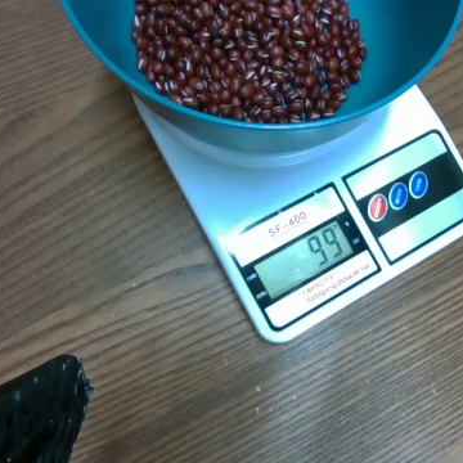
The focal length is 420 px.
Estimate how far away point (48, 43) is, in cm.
25.5
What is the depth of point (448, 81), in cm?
28.0
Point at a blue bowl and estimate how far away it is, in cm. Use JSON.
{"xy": [408, 26], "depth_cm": 20.9}
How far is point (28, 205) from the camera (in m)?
0.231
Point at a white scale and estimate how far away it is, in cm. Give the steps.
Position in the image: (328, 216)
Edges: (202, 226), (428, 101)
Size in pixels = sqrt((428 - 202)^2 + (226 - 101)^2) = 258 px
Physical size: about 15.0 cm
Distance = focal length * physical size / size in pixels = 420 * 15.0 / 258 = 24.4 cm
